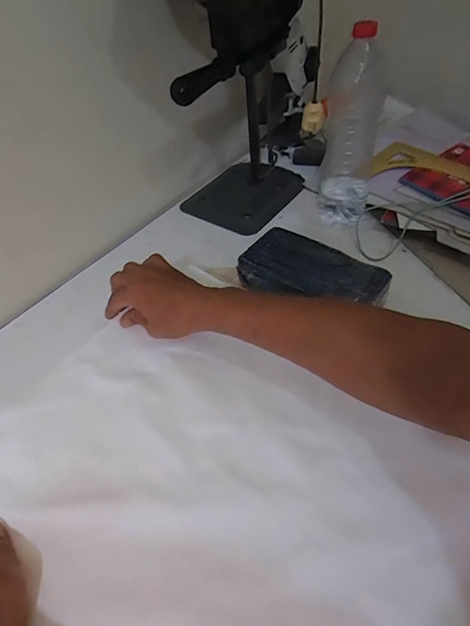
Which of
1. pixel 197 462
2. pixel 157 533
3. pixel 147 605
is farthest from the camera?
pixel 197 462

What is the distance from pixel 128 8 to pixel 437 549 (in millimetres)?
776

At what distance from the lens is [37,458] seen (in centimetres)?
39.6

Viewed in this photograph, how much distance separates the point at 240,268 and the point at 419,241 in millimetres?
314

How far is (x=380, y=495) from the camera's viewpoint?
0.35m

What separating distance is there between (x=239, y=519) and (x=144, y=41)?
69.6cm

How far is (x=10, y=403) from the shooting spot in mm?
440

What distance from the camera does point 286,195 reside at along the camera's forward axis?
83.1 centimetres

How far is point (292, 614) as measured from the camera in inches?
11.87

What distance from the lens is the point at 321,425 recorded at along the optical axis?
39.9cm

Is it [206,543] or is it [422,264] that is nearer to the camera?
[206,543]

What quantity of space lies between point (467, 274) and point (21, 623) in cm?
70.9

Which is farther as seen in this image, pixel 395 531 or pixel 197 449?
pixel 197 449

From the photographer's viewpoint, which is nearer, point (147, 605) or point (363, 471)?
point (147, 605)

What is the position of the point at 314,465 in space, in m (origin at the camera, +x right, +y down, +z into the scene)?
(0.075, 0.144, 0.372)

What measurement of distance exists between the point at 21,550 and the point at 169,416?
0.553ft

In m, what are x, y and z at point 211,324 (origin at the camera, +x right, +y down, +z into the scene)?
(-0.025, 0.012, 0.414)

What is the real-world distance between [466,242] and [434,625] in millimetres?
540

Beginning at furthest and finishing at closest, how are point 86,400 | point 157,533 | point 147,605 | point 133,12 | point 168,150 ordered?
point 168,150 > point 133,12 > point 86,400 > point 157,533 > point 147,605

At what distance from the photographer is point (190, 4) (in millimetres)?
649

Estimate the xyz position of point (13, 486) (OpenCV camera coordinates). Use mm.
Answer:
(-213, 168, 381)

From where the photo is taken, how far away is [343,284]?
1.813ft

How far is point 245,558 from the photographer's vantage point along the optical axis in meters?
0.32
